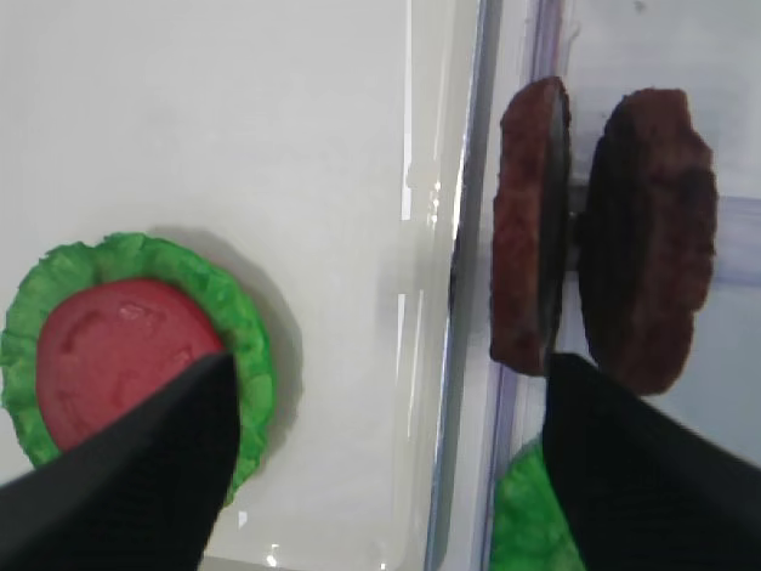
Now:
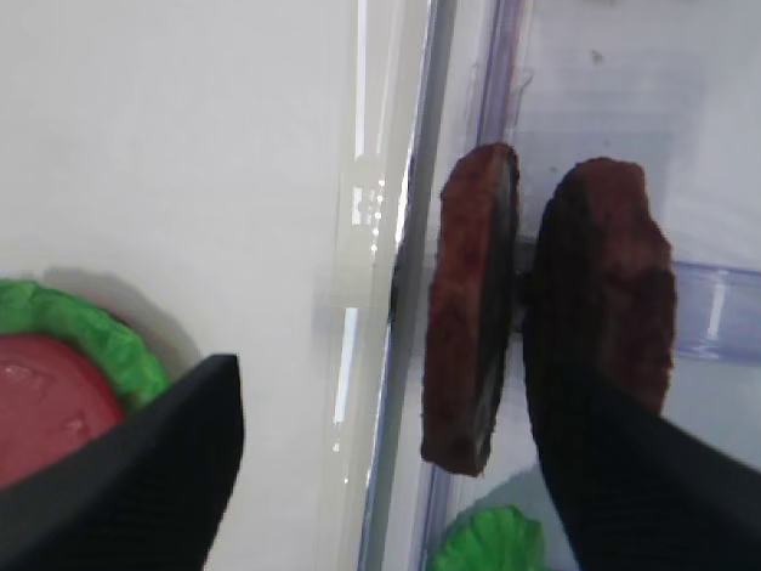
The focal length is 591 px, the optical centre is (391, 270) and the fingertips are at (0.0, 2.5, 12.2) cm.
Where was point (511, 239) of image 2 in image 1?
[565, 177]
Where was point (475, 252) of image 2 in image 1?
[533, 162]
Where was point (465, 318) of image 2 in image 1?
[526, 222]
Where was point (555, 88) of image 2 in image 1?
[602, 39]
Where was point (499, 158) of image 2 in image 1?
[552, 86]
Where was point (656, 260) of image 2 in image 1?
[697, 161]
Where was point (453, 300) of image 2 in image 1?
[515, 208]
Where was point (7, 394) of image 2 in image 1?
[124, 330]
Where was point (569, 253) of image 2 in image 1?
[619, 175]
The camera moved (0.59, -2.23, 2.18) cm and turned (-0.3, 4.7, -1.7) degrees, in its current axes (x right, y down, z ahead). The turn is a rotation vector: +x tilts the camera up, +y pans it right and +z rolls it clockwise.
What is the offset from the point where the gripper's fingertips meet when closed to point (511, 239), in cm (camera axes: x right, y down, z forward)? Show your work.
Same point in image 1: (565, 177)
Lens distortion: small
Corrected for the turn = (565, 177) rotated by (0.3, -4.7, 1.7) degrees = (516, 180)
Parallax in y = 180 - 239 = -59 px
Pixels from centre = 180 - 270 = -90 px
Depth = (focal length * move down - pixels from centre * move ahead) / parallax = (591 * (-2.23) - (-90) * 2.18) / (-59) = (-1317.93 - (-196.2)) / (-59) = -1121.73 / (-59) = 19.0 cm
Right of the camera = (x - centre x) * depth / focal length = (511 - 391) * 19.0 / 591 = 3.9 cm
Down from the camera = (y - centre y) * depth / focal length = (239 - 270) * 19.0 / 591 = -1.0 cm
Offset = (right, down, depth) - fingertips = (3.9, -1.0, 19.0) - (0.0, 2.5, 12.2) = (3.9, -3.5, 6.8) cm
Between the fingers? no
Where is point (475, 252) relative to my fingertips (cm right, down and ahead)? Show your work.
Same point in image 1: (533, 162)
Lens distortion: small
Corrected for the turn = (533, 162) rotated by (0.3, -4.7, 1.7) degrees = (486, 164)
Parallax in y = 164 - 252 = -88 px
Pixels from centre = 164 - 270 = -106 px
Depth = (focal length * move down - pixels from centre * move ahead) / parallax = (591 * (-2.23) - (-106) * 2.18) / (-88) = (-1317.93 - (-231.08)) / (-88) = -1086.85 / (-88) = 12.4 cm
Right of the camera = (x - centre x) * depth / focal length = (475 - 391) * 12.4 / 591 = 1.8 cm
Down from the camera = (y - centre y) * depth / focal length = (252 - 270) * 12.4 / 591 = -0.4 cm
Offset = (right, down, depth) - fingertips = (1.8, -0.4, 12.4) - (0.0, 2.5, 12.2) = (1.8, -2.9, 0.2) cm
Between the fingers? no
